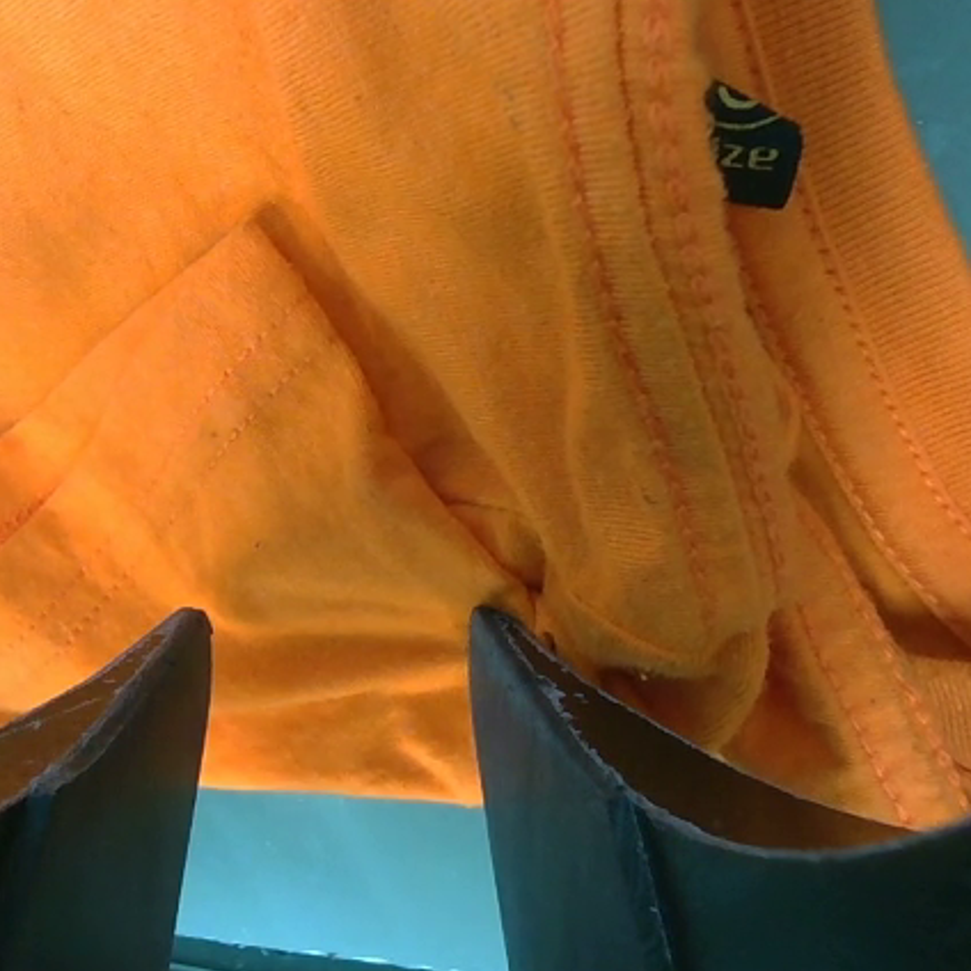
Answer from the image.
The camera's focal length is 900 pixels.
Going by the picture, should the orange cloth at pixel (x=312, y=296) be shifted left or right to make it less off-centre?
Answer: right
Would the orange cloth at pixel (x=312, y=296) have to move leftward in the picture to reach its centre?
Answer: no
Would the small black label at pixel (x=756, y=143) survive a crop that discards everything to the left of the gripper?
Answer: yes
